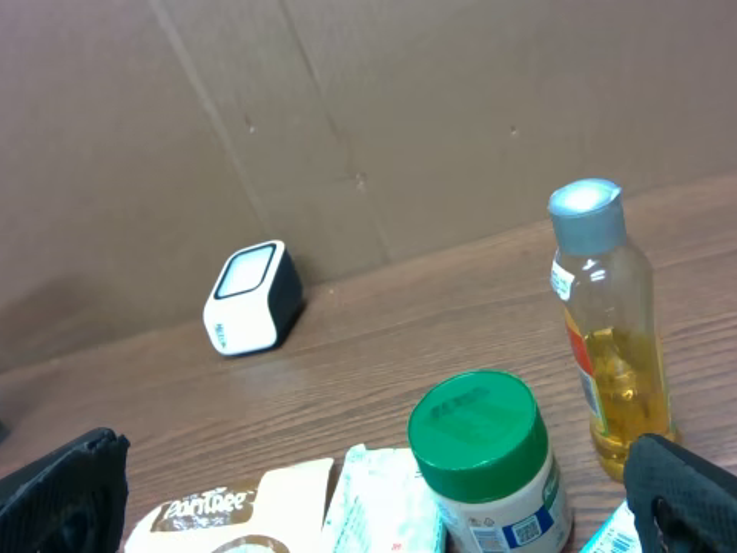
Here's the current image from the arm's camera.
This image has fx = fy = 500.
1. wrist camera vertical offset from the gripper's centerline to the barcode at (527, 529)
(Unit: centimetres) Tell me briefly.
Nudge it 13.3 cm down.
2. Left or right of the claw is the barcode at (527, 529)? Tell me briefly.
Right, I think.
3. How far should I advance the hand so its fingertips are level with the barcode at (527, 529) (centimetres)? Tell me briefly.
8.9 cm.
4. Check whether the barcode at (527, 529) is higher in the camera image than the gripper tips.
No.
